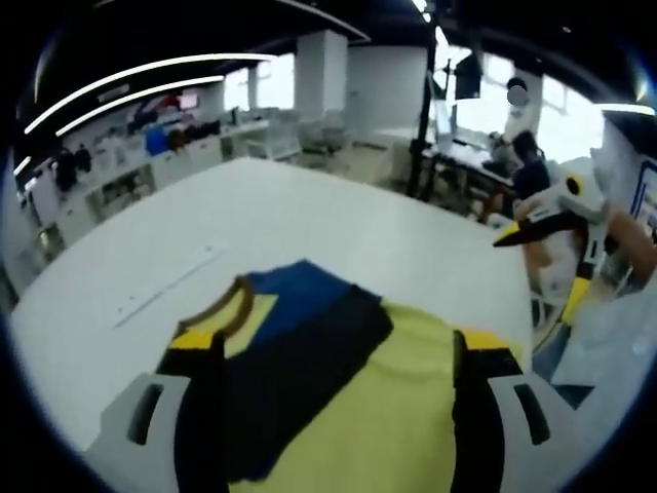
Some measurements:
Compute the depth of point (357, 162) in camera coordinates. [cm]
approximately 343.7 cm
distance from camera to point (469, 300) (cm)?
approximately 30.2 cm
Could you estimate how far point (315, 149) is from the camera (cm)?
approximately 355.2 cm
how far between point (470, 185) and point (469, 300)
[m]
approximately 1.716 m
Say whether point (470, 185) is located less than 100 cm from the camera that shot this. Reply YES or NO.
NO
